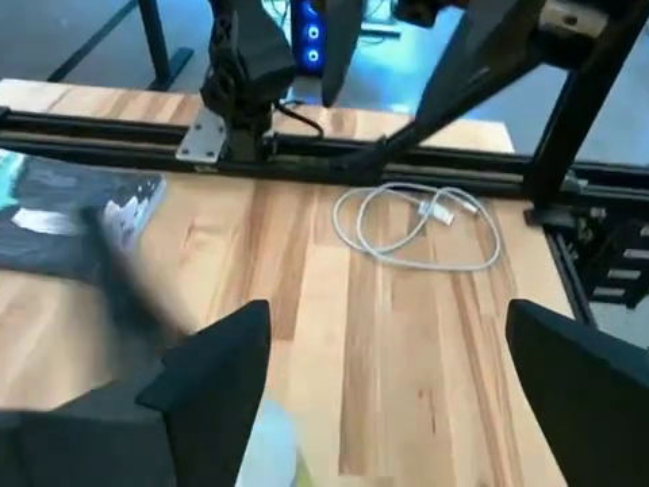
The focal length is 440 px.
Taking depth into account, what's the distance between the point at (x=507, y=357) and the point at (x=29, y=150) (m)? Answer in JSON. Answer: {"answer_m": 0.607}
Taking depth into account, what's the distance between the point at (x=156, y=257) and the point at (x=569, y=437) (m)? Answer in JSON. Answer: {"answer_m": 0.458}
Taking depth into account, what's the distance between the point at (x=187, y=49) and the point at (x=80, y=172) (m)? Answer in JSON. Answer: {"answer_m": 2.008}
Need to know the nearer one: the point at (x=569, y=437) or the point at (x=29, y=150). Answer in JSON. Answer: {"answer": "point at (x=569, y=437)"}
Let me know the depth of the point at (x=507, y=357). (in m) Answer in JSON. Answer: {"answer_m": 0.427}
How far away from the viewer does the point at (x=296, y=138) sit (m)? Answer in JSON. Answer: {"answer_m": 0.601}
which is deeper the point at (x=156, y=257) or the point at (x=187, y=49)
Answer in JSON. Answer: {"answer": "point at (x=187, y=49)"}
